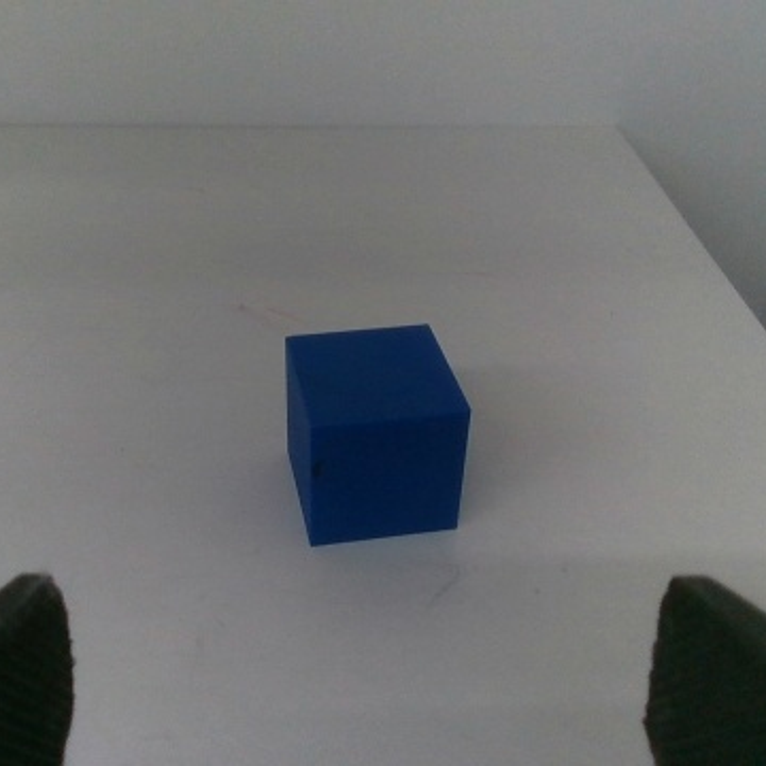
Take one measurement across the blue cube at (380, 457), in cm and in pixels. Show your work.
True span ≈ 6.7 cm
Edge pixels: (369, 331), (388, 535)
Span in the image = sqrt((388 - 369)^2 + (535 - 331)^2) = 205 px
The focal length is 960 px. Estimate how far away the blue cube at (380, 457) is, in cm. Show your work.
Depth = focal length * true span / span in the image = 960 * 6.7 / 205 = 31.4 cm
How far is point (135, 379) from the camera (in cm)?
39.1
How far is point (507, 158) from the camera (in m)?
0.58
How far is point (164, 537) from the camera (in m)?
0.32
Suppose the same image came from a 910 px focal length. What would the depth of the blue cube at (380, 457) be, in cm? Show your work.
Depth = focal length * true span / span in the image = 910 * 6.7 / 205 = 29.7 cm
